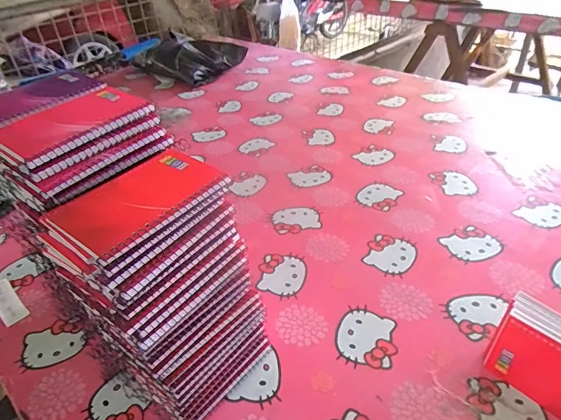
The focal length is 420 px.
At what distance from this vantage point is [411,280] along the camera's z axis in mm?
586

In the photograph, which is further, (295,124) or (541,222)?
(295,124)

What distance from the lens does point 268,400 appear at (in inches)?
17.94

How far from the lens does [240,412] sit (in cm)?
44.6

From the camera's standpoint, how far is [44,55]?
5.125ft

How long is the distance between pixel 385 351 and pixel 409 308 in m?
0.078

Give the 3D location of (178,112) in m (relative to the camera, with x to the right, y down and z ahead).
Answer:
(-0.279, -0.267, 1.135)

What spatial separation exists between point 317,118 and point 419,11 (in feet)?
4.808

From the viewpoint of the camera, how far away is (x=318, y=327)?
1.744 ft

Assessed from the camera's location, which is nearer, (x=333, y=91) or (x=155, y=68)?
(x=333, y=91)

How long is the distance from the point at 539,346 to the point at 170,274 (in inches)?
14.54

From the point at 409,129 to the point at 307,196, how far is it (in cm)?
35.5

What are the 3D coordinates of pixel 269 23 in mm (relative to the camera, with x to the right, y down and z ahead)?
(-52, -876, 1980)

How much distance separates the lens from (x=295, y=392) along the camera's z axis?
46.1 cm

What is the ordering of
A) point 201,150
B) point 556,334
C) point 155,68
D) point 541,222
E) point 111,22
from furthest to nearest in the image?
point 111,22, point 155,68, point 201,150, point 541,222, point 556,334

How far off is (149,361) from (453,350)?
0.348 metres

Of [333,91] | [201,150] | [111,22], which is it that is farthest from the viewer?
[111,22]

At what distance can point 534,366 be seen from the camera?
1.401 ft

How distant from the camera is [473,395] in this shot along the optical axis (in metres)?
0.446

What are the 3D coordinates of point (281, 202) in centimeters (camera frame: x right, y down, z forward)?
(0.2, -1.3, 75.7)

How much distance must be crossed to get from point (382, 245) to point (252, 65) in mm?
997

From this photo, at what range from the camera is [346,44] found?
2.539 metres
